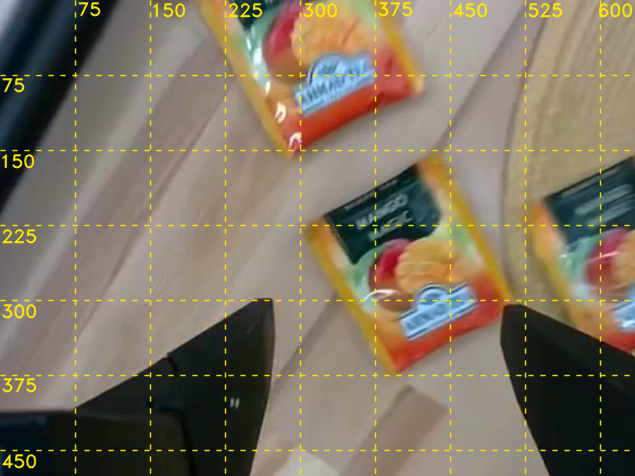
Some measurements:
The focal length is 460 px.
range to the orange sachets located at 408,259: 191 millimeters.
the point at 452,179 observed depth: 188 millimeters.
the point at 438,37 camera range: 181 millimeters.
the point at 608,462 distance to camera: 66 millimeters.
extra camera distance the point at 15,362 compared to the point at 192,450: 147 millimeters.
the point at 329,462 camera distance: 210 millimeters.
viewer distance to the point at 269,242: 197 millimeters.
